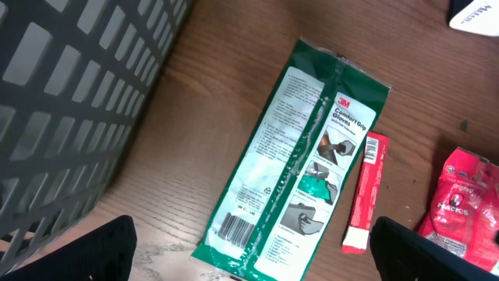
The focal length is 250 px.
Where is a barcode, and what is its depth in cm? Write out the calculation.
Position in the image: (236, 229)
Endpoints: (222, 224), (249, 237)
Size in pixels = sqrt((249 - 222)^2 + (237 - 224)^2) = 30 px
Actual size ≈ 3.5 cm
Depth = focal length * actual size / size in pixels = 250 * 3.5 / 30 = 29.2 cm
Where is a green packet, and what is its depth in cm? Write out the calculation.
Position in the image: (269, 219)
Endpoints: (246, 146), (340, 192)
Size in pixels = sqrt((340 - 246)^2 + (192 - 146)^2) = 105 px
Actual size ≈ 13.0 cm
Depth = focal length * actual size / size in pixels = 250 * 13.0 / 105 = 31.0 cm
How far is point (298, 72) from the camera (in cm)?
32.1
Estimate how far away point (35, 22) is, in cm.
10.1
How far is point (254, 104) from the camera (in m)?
0.323
